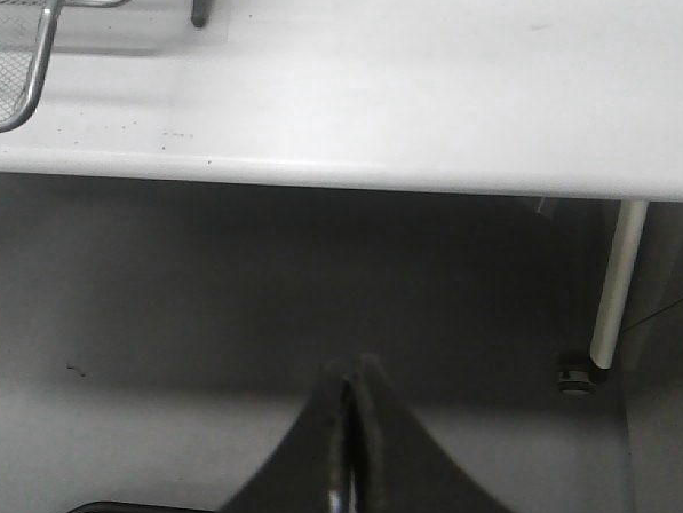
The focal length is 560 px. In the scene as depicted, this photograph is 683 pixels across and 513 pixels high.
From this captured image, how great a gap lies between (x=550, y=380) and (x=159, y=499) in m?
0.717

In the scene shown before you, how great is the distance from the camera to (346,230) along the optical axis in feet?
3.598

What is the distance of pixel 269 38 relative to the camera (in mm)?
405

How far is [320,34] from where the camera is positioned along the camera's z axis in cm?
40.5

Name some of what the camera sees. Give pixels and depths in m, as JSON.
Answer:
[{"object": "table leg", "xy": [616, 285], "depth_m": 0.641}]

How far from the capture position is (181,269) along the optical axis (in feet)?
3.664

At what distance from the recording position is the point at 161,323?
1095mm

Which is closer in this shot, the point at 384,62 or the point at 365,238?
the point at 384,62

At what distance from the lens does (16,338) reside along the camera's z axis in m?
1.106

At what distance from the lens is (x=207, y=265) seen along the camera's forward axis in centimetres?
111.4

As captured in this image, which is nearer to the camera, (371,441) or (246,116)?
(371,441)

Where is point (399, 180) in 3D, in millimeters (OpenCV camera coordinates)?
(38, -50, 369)

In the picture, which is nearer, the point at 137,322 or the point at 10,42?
the point at 10,42

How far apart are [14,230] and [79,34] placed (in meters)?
0.900

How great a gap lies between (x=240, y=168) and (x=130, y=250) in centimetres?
84.4

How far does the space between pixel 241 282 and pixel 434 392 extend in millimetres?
418

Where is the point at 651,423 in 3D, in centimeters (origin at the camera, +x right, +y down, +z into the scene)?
(44.8, 24.0, 82.2)

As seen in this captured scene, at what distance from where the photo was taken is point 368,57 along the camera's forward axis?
0.398 meters
